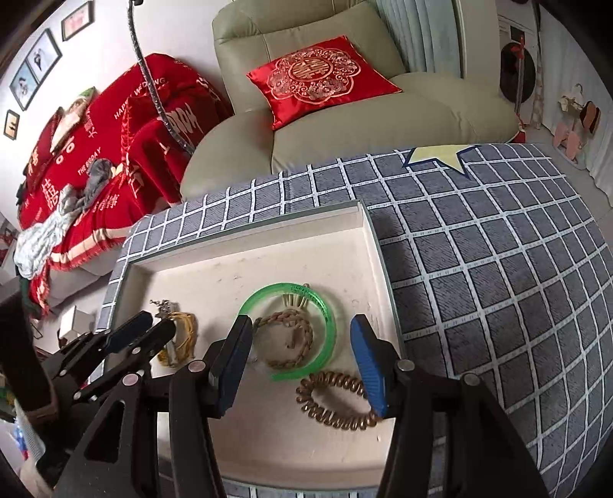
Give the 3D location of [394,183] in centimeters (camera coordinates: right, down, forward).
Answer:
(10.4, -8.6, 23.6)

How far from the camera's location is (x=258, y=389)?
0.161 metres

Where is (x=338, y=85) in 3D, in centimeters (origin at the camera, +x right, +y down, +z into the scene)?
(11.5, -52.1, 54.9)

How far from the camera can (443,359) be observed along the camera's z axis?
0.136 meters

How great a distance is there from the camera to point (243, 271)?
225 millimetres

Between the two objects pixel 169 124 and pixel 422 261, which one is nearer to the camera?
pixel 422 261

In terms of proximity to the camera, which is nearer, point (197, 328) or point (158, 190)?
point (197, 328)

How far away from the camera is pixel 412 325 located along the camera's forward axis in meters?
0.158

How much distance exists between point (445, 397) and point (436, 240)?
0.525 feet

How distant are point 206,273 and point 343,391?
0.178m

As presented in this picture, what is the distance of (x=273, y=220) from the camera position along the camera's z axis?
0.209 metres

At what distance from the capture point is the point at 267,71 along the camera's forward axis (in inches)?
24.75

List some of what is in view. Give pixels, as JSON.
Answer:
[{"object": "braided tan cord bracelet", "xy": [295, 336]}, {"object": "gold coil hair tie", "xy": [337, 405]}, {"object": "green bangle", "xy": [330, 317]}]

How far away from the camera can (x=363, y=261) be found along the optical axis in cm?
19.6

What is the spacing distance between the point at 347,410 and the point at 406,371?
3.38 inches

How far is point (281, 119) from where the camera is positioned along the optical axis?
0.606m

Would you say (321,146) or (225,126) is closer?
(321,146)

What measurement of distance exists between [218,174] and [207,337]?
1.331 ft
